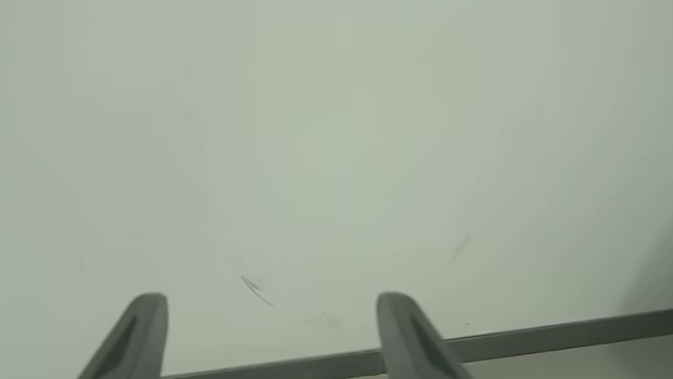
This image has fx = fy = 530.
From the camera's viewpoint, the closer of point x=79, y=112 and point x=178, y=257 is point x=79, y=112.
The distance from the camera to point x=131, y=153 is five hundred forty millimetres.
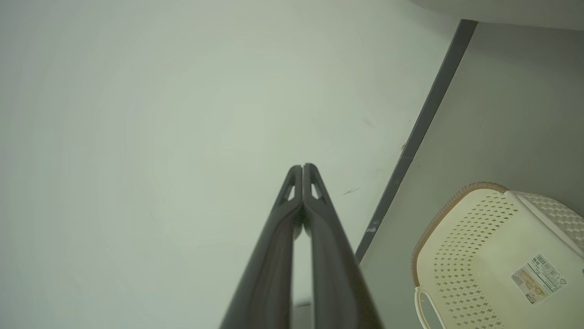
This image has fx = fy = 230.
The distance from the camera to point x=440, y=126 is five hundred seventy-seven millimetres.
